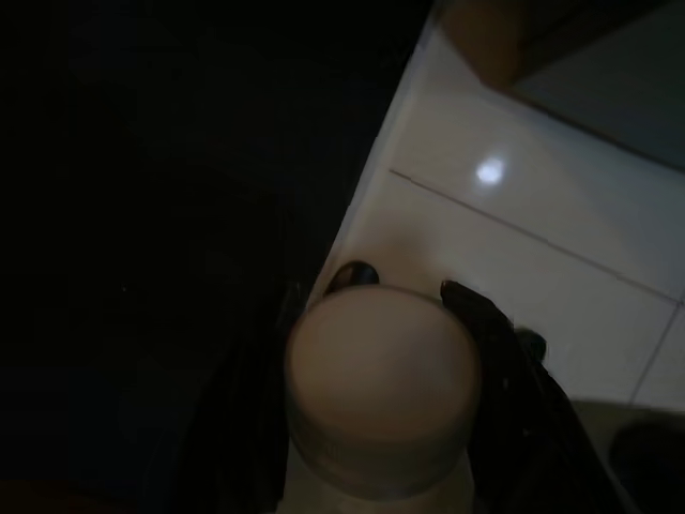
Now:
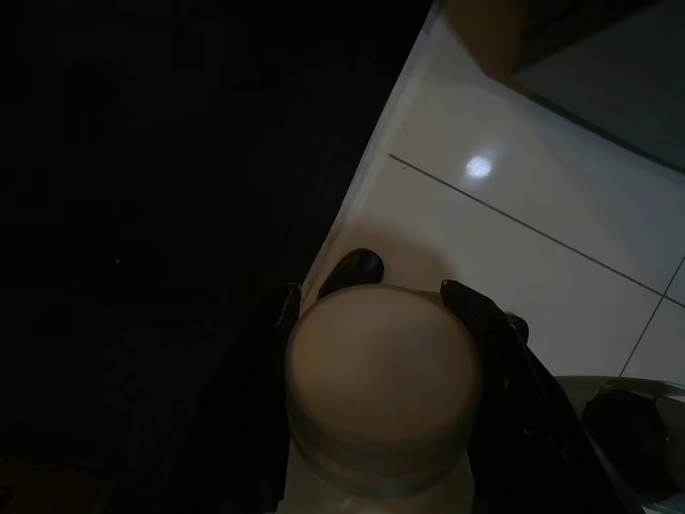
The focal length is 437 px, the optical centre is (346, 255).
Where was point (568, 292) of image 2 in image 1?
[578, 303]
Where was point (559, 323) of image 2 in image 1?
[570, 335]
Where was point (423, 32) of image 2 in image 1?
[420, 45]
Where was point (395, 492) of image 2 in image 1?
on the gripper
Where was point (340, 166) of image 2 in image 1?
[341, 183]
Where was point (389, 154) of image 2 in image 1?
[389, 169]
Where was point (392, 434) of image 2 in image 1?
on the gripper
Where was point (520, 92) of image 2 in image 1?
[521, 101]
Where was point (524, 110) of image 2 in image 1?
[526, 120]
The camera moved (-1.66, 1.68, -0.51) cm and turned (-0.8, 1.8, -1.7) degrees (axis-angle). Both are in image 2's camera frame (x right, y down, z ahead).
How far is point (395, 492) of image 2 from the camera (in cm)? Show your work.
Same point in image 1: it moves with the camera, so can't triangulate
Depth ≈ 7.6 cm
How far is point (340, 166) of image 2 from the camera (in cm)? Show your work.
Same point in image 1: (341, 183)
Lens distortion: small
With the camera's turn undone = (341, 183) rotated by (0.8, -1.8, 1.7) degrees = (329, 176)
Shift in x = 329 - 340 = -11 px
Pixels from centre = 329 - 346 = -17 px
Depth = (focal length * move right - pixels from centre * move ahead) / shift = (437 * (-1.66) - (-17) * (-0.51)) / (-11) = (-725.42 - 8.67) / (-11) = -734.09 / (-11) = 66.7 cm
